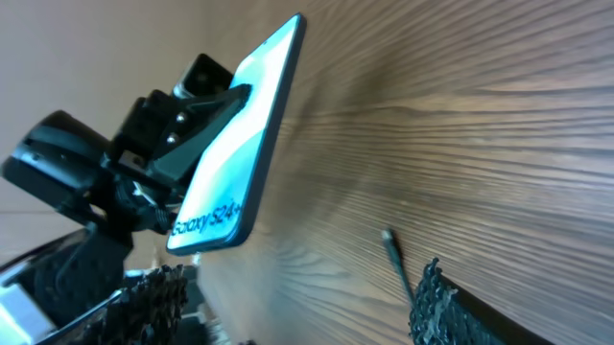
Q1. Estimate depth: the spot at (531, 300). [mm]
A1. 173

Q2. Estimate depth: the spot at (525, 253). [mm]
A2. 176

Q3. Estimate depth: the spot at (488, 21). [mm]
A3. 199

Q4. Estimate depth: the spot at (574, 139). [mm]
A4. 159

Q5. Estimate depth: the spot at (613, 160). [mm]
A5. 147

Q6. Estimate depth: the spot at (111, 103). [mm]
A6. 766

